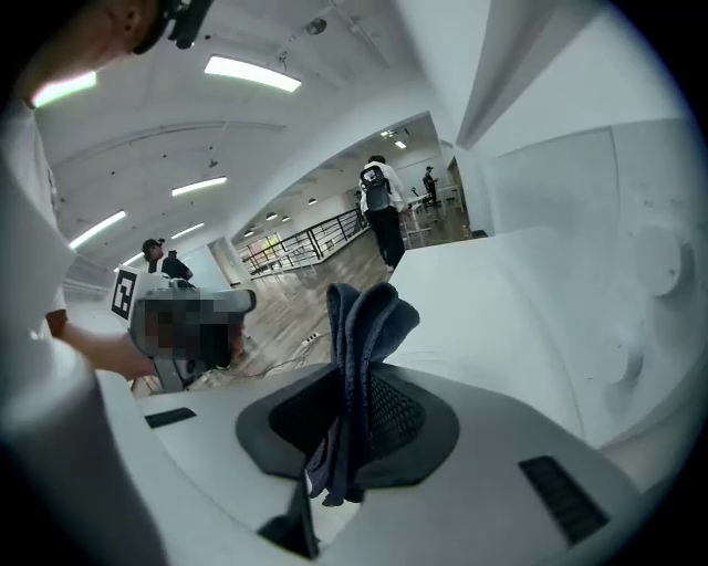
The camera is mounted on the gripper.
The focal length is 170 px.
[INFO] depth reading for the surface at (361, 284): 2.52 m
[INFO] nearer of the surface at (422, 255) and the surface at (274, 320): The surface at (422, 255)
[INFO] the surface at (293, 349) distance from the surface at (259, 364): 0.43 m
